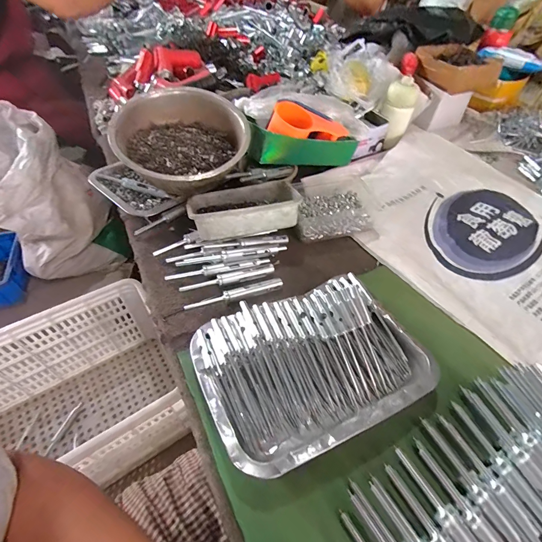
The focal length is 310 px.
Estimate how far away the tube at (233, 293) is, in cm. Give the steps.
Opposite edges: (183, 308), (283, 282)
Physical span ≈ 15.0 cm
Apparent span = sqrt((283 - 183)^2 + (308 - 282)^2) = 103 px
Depth = focal length * physical span / apparent span = 310 * 15.0 / 103 = 45.1 cm
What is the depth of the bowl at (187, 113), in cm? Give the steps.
Opposite edges: (107, 138), (251, 138)
Physical span ≈ 25.8 cm
Apparent span = 251 - 107 = 144 px
Depth = focal length * physical span / apparent span = 310 * 25.8 / 144 = 55.5 cm
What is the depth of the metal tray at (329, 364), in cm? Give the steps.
Opposite edges: (226, 451), (422, 347)
Physical span ≈ 26.1 cm
Apparent span = sqrt((422 - 226)^2 + (451 - 347)^2) = 222 px
Depth = focal length * physical span / apparent span = 310 * 26.1 / 222 = 36.4 cm
